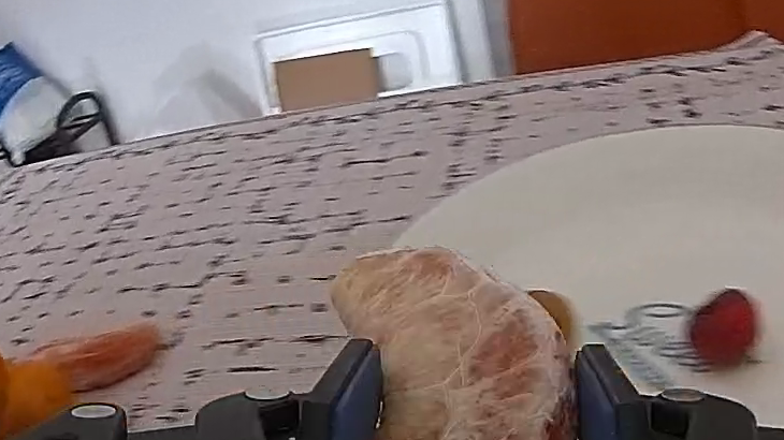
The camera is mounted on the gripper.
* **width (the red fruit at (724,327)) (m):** 0.024
